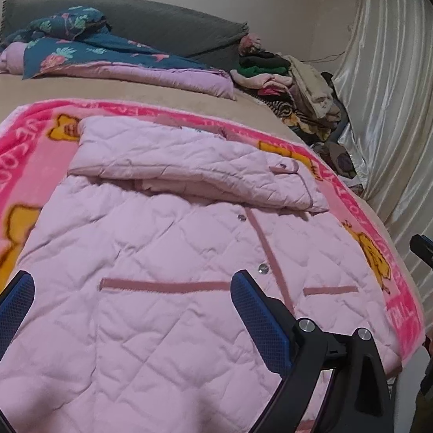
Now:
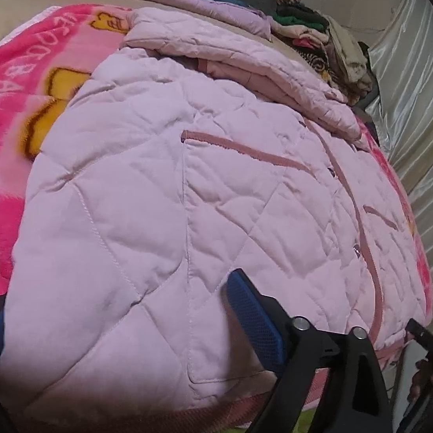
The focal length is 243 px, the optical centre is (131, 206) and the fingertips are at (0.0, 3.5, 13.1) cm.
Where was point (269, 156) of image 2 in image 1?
[179, 285]
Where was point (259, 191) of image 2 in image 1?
[158, 327]
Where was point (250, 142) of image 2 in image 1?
[165, 274]
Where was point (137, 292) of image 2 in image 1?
[57, 403]
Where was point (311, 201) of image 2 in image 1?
[216, 321]
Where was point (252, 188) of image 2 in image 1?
[152, 325]
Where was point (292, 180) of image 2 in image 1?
[199, 305]
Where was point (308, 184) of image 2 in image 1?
[216, 304]
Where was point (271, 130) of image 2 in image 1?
[194, 250]
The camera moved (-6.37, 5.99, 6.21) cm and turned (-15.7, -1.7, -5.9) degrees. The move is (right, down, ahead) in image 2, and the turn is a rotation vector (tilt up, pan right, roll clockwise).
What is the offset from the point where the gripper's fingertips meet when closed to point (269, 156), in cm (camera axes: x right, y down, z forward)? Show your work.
In image 1: (179, 285)
Lens distortion: too large to triangulate
Depth by eye ≈ 16.9 cm
Right of the camera ≈ 11.2 cm
Down from the camera ≈ -4.1 cm
Offset = (right, down, depth) − fingertips = (11.2, -4.1, 16.9) − (0.0, 3.5, 13.1) = (11.2, -7.6, 3.8) cm
Between the fingers? no
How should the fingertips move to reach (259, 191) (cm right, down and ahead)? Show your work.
In image 1: (158, 327)
Lens distortion: too large to triangulate
Depth by eye ≈ 14.3 cm
Right of the camera ≈ 8.4 cm
Down from the camera ≈ -1.0 cm
Offset = (right, down, depth) − fingertips = (8.4, -1.0, 14.3) − (0.0, 3.5, 13.1) = (8.4, -4.5, 1.2) cm
Between the fingers? no
